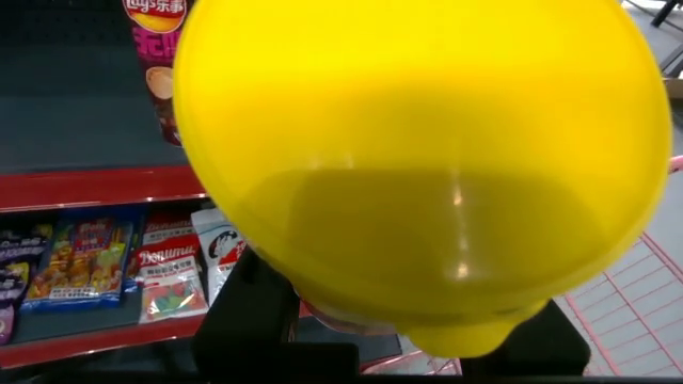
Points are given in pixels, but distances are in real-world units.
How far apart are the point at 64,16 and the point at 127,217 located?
1.363ft

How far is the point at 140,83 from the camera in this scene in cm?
49.9

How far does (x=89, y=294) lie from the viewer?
2.170 feet

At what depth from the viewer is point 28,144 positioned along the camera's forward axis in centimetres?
39.4

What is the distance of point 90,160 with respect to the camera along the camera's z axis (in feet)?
1.266

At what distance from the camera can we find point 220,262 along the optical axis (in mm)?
734

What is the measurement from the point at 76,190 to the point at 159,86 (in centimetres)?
15.0

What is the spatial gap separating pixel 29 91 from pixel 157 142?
0.213 m

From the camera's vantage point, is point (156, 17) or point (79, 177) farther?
point (79, 177)

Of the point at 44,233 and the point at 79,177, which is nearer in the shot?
the point at 79,177

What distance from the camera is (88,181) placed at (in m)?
0.380

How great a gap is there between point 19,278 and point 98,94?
0.471 meters

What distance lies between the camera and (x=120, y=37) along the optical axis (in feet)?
1.839

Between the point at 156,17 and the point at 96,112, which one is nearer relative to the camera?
the point at 156,17

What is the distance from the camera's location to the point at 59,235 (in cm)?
72.3

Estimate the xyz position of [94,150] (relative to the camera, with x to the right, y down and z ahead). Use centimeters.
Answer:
(-28.3, -4.8, 39.7)

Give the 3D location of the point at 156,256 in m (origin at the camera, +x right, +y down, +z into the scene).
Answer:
(-0.381, 0.132, 0.718)

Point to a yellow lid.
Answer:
[427,160]
